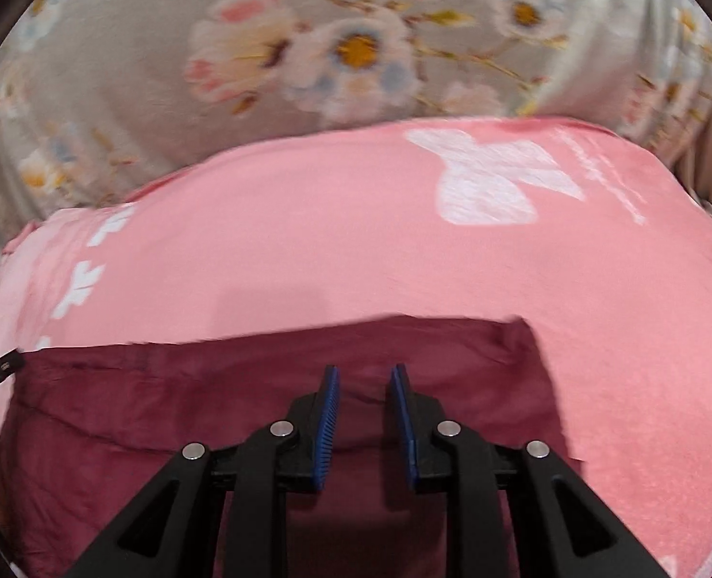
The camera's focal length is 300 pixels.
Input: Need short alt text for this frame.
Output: Gripper above maroon cloth on pink blanket
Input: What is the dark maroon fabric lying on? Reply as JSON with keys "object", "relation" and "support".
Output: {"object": "dark maroon fabric", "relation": "on", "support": "pink blanket with white shapes"}
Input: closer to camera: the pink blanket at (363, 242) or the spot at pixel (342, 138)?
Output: The pink blanket at (363, 242).
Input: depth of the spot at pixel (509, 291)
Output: 20.4 cm.
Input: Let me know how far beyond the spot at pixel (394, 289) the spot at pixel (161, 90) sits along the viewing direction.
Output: 8.0 cm.
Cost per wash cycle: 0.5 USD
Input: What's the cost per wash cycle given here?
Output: The cost per wash cycle is 0.5 USD.
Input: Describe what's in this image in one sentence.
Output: A black two-fingered gripper with blue inner pads is positioned over a dark maroon cloth spread on a pink blanket with white shapes, with floral-print fabric behind it.
